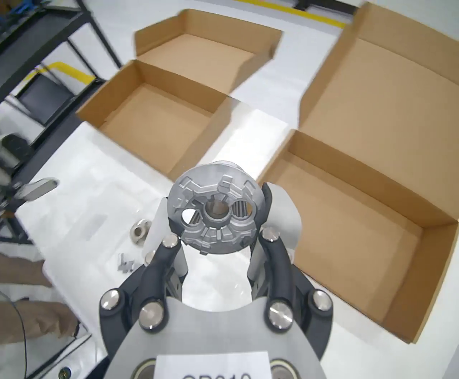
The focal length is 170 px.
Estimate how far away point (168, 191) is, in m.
0.387
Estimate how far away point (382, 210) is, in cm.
32.3
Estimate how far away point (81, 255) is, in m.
0.360
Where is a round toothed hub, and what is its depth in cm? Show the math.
Pixel: (216, 201)
Edge pixels: (194, 167), (240, 248)
Apparent size = sqrt((240 - 194)^2 + (248 - 167)^2) = 93 px
Physical size ≈ 6.0 cm
Depth = focal length * physical size / apparent size = 170 * 6.0 / 93 = 11.0 cm
